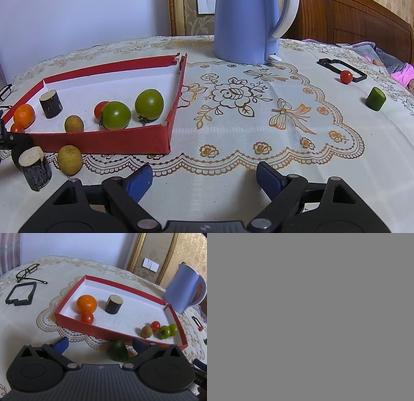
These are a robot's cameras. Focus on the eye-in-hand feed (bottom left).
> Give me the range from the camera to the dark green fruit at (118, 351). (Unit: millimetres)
135
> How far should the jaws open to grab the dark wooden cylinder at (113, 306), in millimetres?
32
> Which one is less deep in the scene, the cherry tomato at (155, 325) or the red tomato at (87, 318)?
red tomato
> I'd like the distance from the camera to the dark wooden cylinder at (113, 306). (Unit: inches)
8
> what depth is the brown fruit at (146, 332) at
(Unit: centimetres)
18
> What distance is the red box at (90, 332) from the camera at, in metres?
0.16
